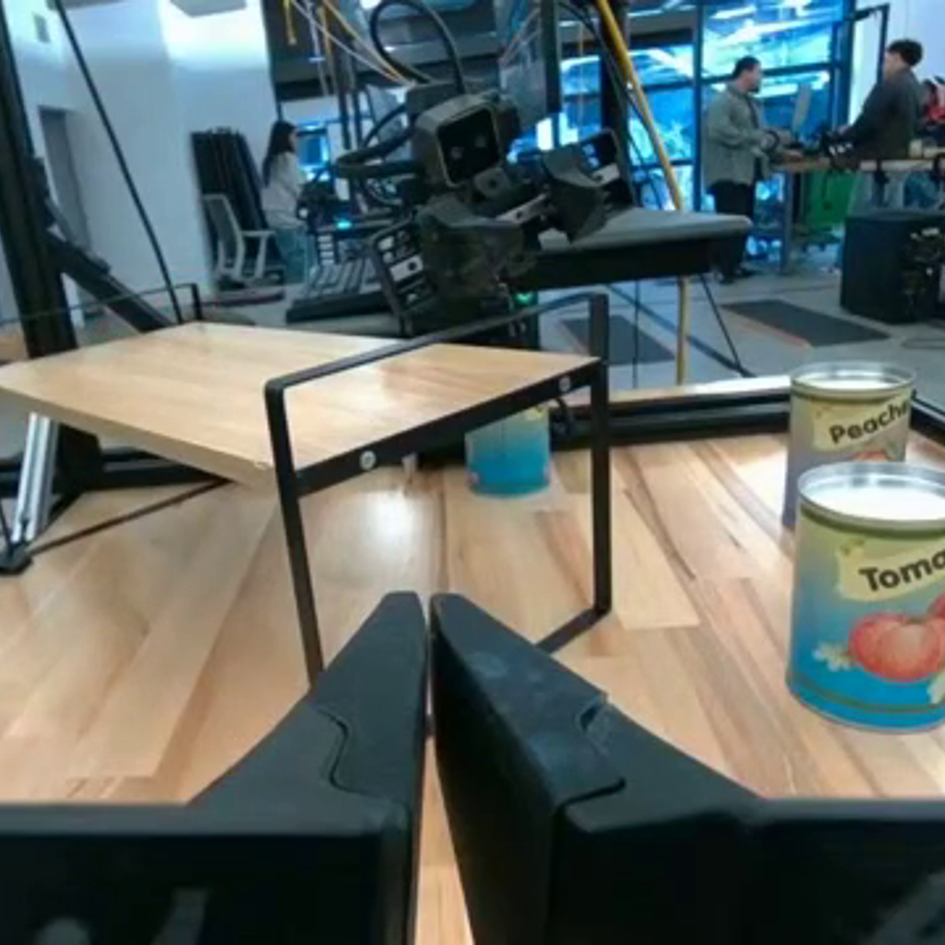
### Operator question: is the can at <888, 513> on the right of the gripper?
yep

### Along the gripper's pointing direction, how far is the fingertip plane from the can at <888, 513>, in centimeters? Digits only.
22.0

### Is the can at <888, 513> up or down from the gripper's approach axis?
down

